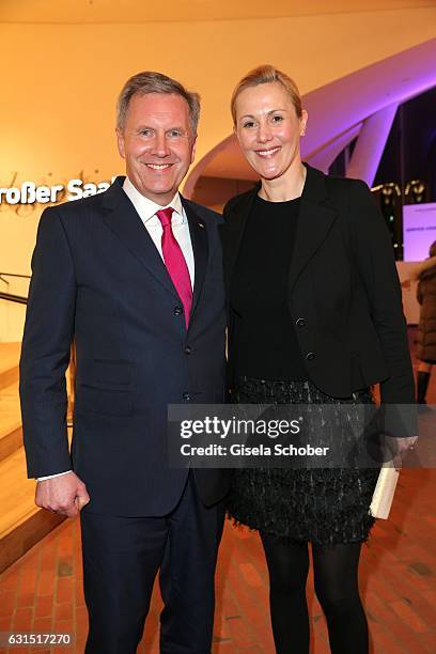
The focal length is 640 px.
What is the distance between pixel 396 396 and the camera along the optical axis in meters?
1.91

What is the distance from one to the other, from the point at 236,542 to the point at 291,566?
79.1 inches

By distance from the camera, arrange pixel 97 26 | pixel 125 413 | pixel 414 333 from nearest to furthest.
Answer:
1. pixel 125 413
2. pixel 97 26
3. pixel 414 333

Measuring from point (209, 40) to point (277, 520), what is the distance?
27.2ft

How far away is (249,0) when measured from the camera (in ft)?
27.5

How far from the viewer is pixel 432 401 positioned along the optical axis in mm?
7637

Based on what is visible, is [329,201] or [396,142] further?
[396,142]

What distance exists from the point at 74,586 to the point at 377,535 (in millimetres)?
1827

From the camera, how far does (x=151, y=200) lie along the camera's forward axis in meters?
1.91

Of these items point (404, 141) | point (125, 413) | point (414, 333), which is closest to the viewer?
point (125, 413)

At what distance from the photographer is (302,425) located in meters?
1.94

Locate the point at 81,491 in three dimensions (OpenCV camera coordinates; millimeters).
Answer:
(-375, 452, 1776)

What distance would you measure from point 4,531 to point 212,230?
101 inches

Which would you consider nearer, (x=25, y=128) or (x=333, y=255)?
(x=333, y=255)

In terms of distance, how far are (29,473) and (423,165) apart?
1864cm

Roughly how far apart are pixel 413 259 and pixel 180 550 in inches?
587

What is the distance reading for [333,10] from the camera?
881 centimetres

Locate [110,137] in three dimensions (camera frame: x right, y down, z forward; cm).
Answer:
(-149, -264, 896)

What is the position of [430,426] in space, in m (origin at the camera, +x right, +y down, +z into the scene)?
(2.18, 1.03, 6.62)

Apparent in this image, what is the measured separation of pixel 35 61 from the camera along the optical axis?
8.88m

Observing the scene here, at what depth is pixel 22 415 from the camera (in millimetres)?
1773

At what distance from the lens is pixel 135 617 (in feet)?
5.99

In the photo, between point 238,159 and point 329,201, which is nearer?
point 329,201
